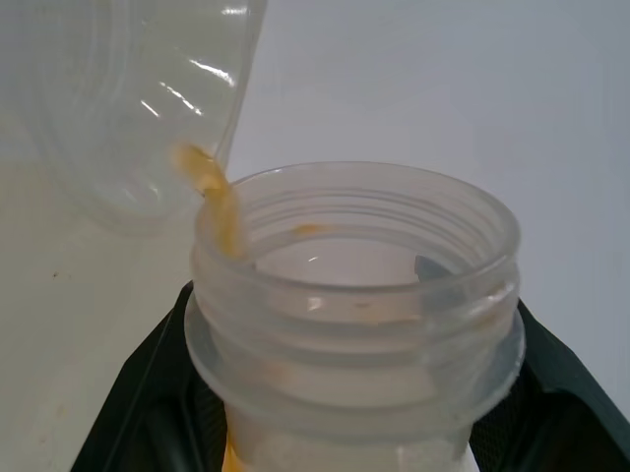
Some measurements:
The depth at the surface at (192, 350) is 6.7 centimetres.
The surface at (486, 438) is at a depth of 7.1 centimetres.
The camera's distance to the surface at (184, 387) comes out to 6.3 centimetres.
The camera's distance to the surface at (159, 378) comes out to 6.3 centimetres.
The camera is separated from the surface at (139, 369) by 6.4 centimetres.
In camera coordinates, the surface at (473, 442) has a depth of 7.4 centimetres.
